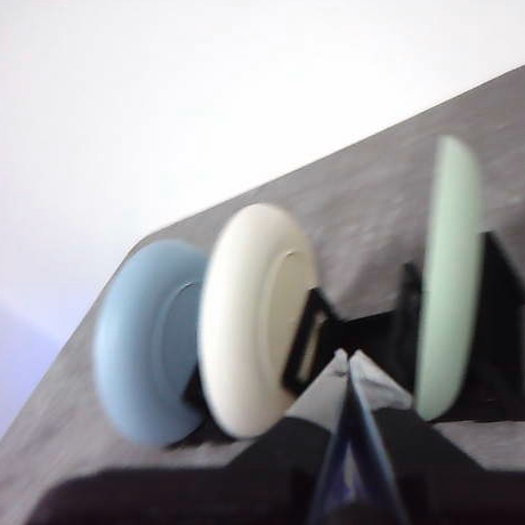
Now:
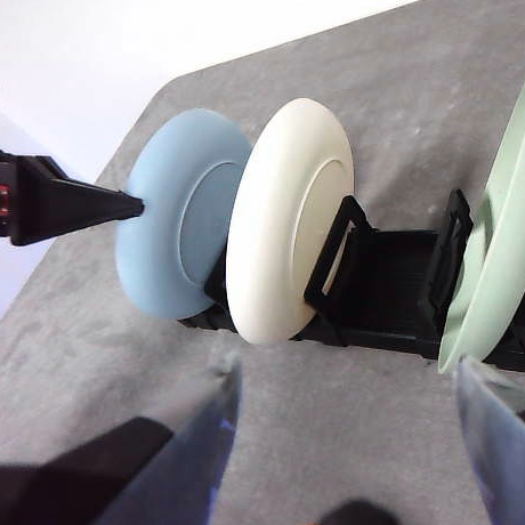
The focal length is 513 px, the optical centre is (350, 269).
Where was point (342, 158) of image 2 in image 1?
[303, 250]
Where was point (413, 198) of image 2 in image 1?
[375, 291]
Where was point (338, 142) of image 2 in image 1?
[297, 236]
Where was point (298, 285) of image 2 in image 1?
[273, 369]
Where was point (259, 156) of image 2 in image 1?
[226, 249]
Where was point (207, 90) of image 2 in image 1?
[177, 239]
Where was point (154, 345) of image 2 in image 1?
hidden
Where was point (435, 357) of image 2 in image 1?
hidden
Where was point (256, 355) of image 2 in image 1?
hidden
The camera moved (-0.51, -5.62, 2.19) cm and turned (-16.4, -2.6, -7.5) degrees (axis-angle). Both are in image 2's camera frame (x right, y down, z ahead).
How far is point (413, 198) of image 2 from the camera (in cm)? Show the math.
Same point in image 1: (375, 291)
Lens distortion: small
Corrected for the turn = (375, 291) rotated by (16.4, 2.6, 7.5) degrees = (406, 147)
Disparity in y = 147 - 198 = -51 px
Pixels from centre = 147 - 269 = -122 px
Depth = (focal length × move down - pixels from centre × move ahead) / disparity = (513 × (-5.62) - (-122) × 2.19) / (-51) = (-2883.06 - (-267.18)) / (-51) = -2615.88 / (-51) = 51.3 cm
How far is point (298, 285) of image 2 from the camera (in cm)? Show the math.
Same point in image 1: (273, 369)
Lens distortion: small
Corrected for the turn = (273, 369) rotated by (16.4, 2.6, 7.5) degrees = (295, 212)
Disparity in y = 212 - 285 = -73 px
Pixels from centre = 212 - 269 = -57 px
Depth = (focal length × move down - pixels from centre × move ahead) / disparity = (513 × (-5.62) - (-57) × 2.19) / (-73) = (-2883.06 - (-124.83)) / (-73) = -2758.23 / (-73) = 37.8 cm
